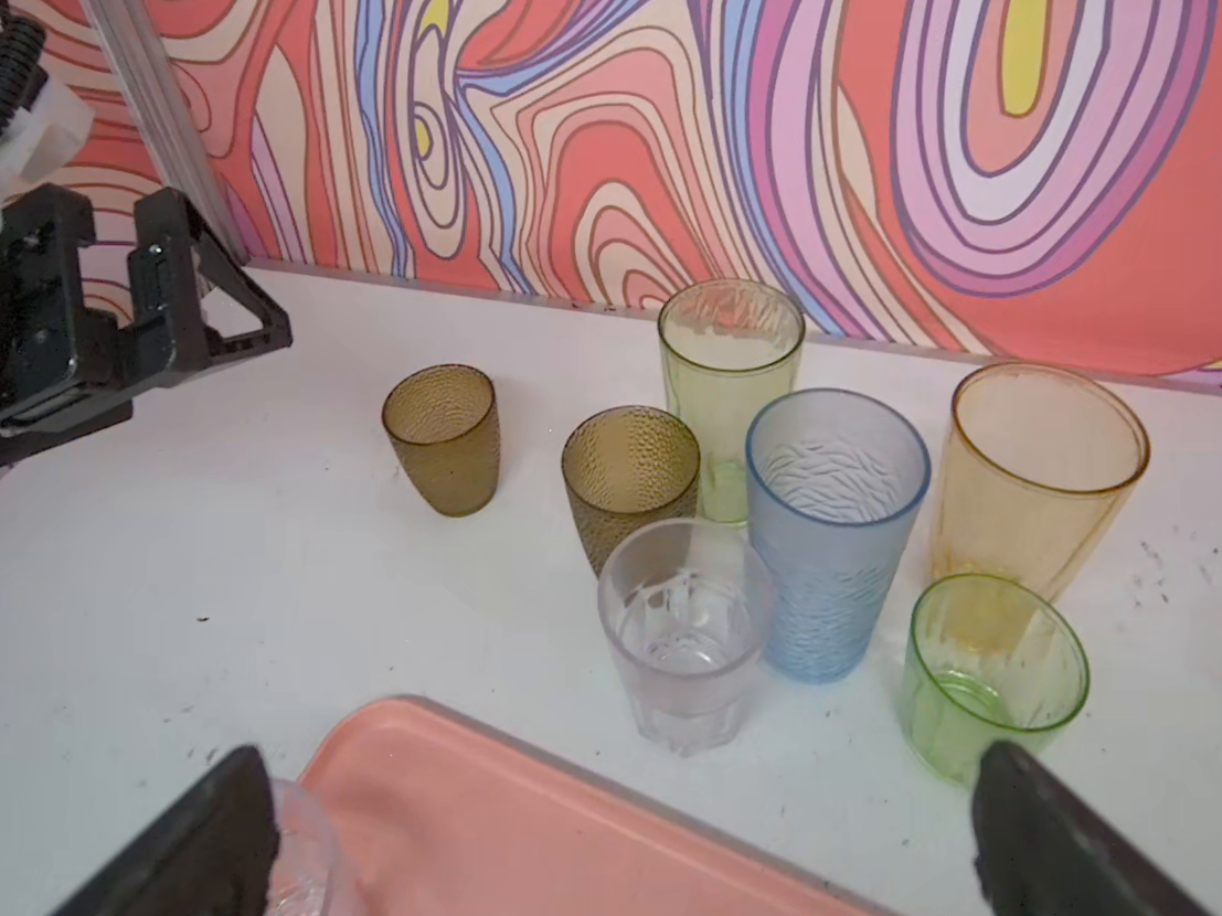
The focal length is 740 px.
Query: On the horizontal interval spanning the centers of the amber tumbler at (444, 403) and the tall blue-grey tumbler at (841, 467), which end, left or right, is the tall blue-grey tumbler at (841, 467) at?
Result: right
Query: Starting from the centre of the picture, which direction leads away from the tall blue-grey tumbler at (841, 467), left or right?
Result: left
